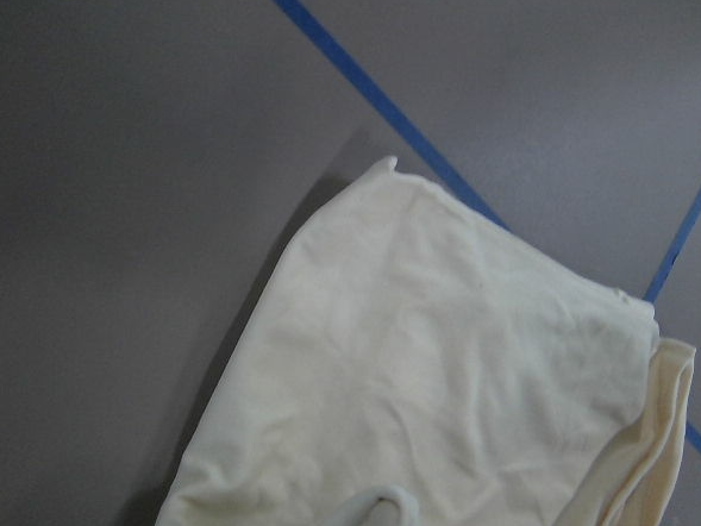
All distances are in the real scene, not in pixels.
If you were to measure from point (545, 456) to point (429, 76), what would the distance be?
8.61 inches

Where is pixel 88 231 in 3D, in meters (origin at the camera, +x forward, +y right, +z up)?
(0.230, -0.109, 0.013)

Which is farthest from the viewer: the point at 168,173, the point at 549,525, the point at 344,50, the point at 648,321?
the point at 648,321

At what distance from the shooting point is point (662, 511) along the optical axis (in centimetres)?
33.8

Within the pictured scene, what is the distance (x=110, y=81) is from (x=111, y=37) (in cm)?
1.9

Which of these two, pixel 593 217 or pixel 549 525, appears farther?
pixel 593 217

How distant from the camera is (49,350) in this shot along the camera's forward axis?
22.2cm

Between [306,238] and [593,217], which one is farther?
[593,217]

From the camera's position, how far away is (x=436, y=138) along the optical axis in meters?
0.299

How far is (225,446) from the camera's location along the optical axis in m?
0.237

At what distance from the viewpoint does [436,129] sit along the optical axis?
29.9 cm

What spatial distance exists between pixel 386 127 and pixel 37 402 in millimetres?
202

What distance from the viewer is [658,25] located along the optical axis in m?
0.378

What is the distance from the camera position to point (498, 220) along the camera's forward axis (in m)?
0.312

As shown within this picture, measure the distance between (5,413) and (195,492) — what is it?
81 millimetres

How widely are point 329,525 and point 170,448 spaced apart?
9.4 centimetres

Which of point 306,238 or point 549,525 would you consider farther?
point 549,525

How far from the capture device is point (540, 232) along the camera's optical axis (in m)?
0.325

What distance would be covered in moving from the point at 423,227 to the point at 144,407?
0.154 meters

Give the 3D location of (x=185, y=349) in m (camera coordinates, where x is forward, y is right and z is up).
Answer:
(0.243, -0.073, -0.038)

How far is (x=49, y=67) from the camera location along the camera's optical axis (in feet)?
0.747

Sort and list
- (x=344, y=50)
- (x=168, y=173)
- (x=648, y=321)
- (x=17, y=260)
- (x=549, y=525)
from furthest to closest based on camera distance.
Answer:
(x=648, y=321) > (x=549, y=525) > (x=344, y=50) > (x=168, y=173) > (x=17, y=260)

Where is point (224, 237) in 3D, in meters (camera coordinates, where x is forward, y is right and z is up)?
(0.253, -0.057, 0.012)
